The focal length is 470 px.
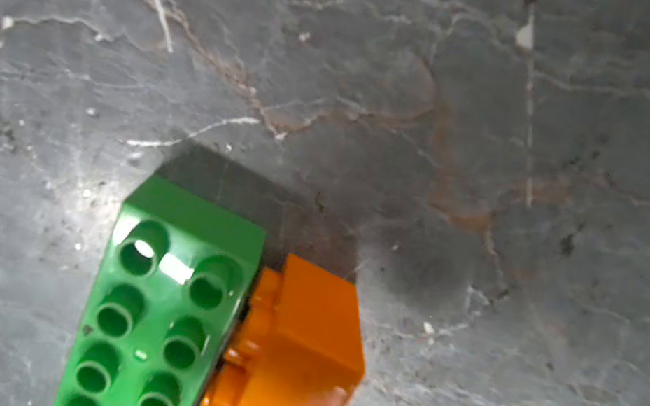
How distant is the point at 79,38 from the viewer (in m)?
0.101

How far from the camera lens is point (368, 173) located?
0.111 m

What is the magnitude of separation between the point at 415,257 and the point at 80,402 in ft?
0.288

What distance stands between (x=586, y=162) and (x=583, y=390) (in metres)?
0.057

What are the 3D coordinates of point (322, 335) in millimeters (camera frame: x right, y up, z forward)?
(-1, -25, 95)

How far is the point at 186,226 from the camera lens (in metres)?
0.098

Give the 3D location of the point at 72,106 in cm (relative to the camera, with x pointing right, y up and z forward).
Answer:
(-6.1, 2.1, 10.6)

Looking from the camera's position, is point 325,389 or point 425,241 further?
point 425,241

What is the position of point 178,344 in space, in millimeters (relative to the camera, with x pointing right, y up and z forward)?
(-34, -30, 105)

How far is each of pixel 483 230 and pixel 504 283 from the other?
0.047ft

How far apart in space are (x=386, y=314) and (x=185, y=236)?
0.056m

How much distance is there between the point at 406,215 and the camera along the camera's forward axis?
11.5 cm

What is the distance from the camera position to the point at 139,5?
0.099 m

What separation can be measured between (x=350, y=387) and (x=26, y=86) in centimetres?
9.7

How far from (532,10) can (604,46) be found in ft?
0.054

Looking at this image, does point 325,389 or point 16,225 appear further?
point 16,225

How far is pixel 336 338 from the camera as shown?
0.316 feet

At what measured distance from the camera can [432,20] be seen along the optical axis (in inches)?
3.95

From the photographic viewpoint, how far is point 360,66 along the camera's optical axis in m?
0.103

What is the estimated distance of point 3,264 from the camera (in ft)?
0.393
